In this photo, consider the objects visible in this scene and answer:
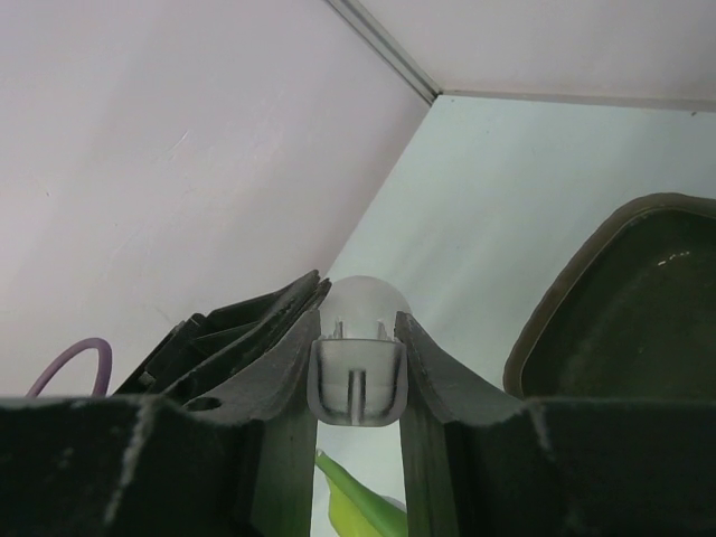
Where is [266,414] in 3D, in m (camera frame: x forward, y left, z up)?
(0.068, 0.015, -0.022)

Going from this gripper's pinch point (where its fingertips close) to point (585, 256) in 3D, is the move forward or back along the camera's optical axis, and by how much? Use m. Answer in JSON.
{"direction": "forward", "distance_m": 0.208}

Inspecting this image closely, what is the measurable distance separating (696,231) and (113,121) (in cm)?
72.3

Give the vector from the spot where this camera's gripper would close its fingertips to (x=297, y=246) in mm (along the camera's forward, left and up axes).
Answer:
(696, 126, 64)

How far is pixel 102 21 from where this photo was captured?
0.582m

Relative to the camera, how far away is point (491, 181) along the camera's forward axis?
0.626m

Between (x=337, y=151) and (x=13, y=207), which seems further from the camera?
(x=337, y=151)

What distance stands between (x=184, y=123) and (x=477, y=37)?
1.483 feet

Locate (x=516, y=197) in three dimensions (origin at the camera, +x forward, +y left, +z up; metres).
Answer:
(0.582, -0.204, 0.098)

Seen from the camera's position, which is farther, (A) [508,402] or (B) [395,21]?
(B) [395,21]

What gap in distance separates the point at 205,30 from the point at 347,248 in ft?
1.366

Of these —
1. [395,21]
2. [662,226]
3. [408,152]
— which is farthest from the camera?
[408,152]

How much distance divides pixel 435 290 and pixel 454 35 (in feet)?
1.216

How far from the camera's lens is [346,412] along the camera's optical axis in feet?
0.338

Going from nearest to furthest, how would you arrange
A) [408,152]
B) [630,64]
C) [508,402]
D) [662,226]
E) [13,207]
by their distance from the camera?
[508,402] < [662,226] < [630,64] < [13,207] < [408,152]

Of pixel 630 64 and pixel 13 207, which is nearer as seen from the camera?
pixel 630 64

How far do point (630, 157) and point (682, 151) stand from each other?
5.0 cm

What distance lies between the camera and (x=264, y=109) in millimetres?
722

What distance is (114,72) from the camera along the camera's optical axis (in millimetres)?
609

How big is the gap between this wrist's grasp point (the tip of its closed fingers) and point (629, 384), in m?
0.355

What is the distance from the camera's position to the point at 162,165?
0.683 metres

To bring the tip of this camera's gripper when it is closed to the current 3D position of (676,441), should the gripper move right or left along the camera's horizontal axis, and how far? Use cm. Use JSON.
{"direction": "right", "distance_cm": 2.4}

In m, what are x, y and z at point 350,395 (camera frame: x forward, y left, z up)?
(0.103, 0.003, -0.029)

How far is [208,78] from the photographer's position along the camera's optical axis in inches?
26.27

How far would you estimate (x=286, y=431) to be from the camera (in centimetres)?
7.2

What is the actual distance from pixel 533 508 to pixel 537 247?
0.530 meters

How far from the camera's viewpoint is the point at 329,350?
0.106 m
